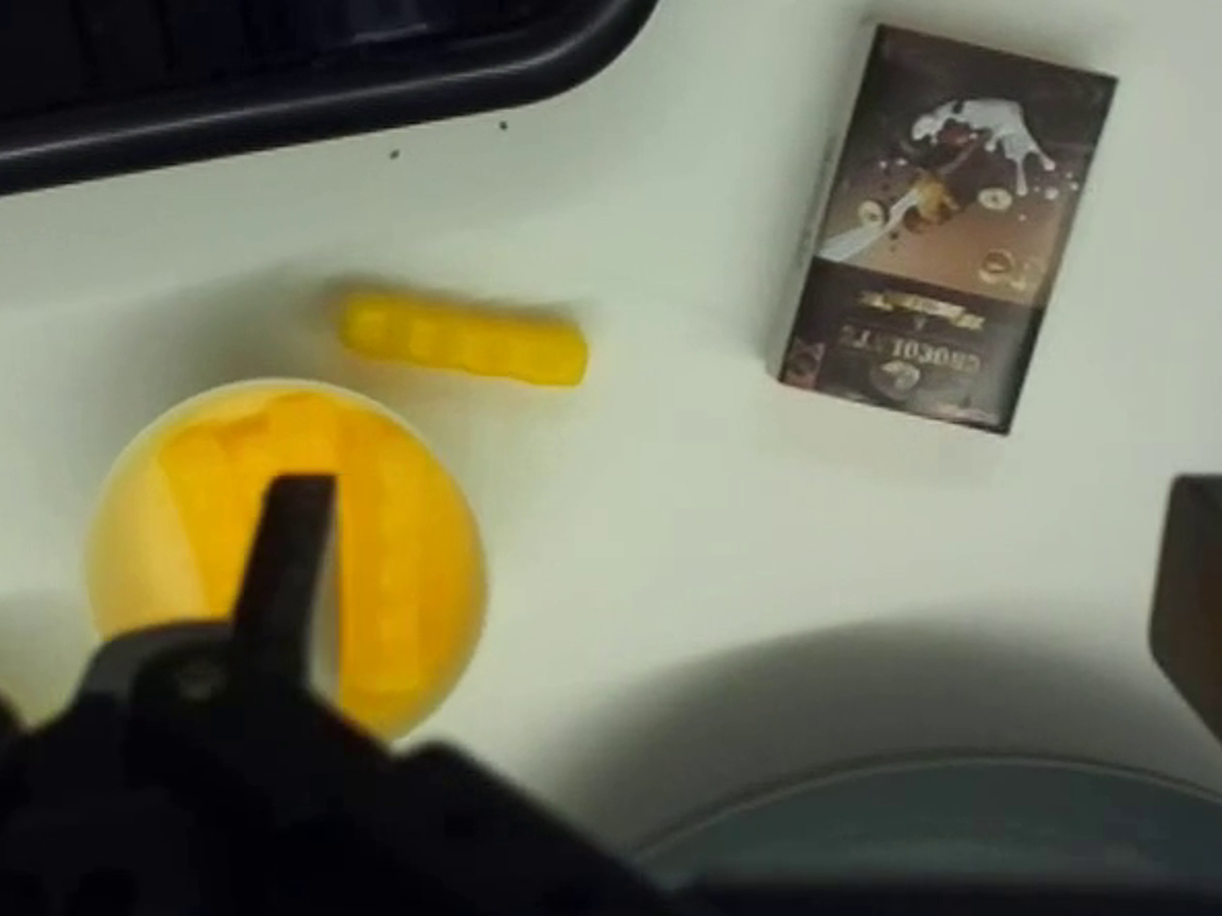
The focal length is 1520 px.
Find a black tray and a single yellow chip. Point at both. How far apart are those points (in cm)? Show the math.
Black tray: pixel (112, 149), depth ≈ 29.5 cm
Single yellow chip: pixel (462, 342), depth ≈ 31.5 cm
Offset across the image ≈ 7.8 cm
Depth offset = 31.5 − 29.5 = 2.0 cm
Straight-line distance = √(offset across the image² + depth offset²) = √(7.8² + 2.0²) = 8.1 cm
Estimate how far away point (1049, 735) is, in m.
0.339
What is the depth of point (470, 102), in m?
0.292
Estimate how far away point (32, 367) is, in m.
0.331
